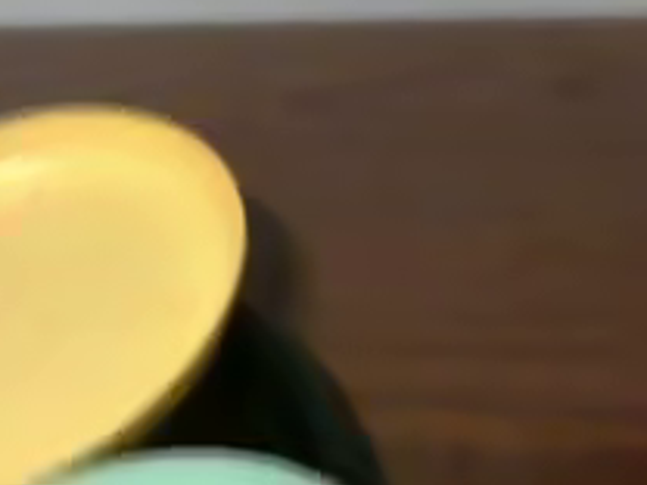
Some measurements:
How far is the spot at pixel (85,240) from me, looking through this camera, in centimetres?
38.6 centimetres.
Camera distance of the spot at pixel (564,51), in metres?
About 0.558 metres from the camera.
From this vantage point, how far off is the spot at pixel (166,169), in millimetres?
Approximately 390 millimetres.
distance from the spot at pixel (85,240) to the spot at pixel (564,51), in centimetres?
~30.3 centimetres
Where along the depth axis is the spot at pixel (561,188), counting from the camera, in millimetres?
Looks like 446 millimetres.
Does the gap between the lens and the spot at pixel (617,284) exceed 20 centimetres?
yes
